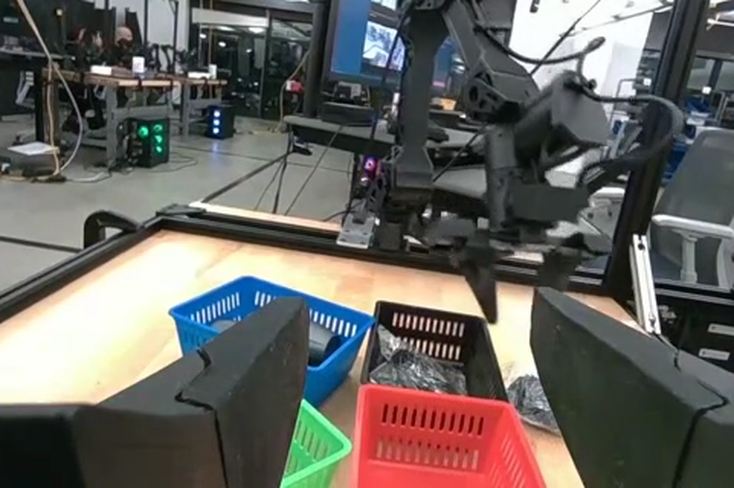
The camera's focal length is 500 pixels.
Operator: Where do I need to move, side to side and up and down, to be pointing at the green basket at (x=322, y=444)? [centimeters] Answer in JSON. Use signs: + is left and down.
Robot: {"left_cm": 4.2, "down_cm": 18.3}
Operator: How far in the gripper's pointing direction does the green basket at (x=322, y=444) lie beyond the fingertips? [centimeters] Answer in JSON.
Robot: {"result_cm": 14.5}
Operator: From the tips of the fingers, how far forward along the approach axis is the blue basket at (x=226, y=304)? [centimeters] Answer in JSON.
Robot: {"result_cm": 33.7}
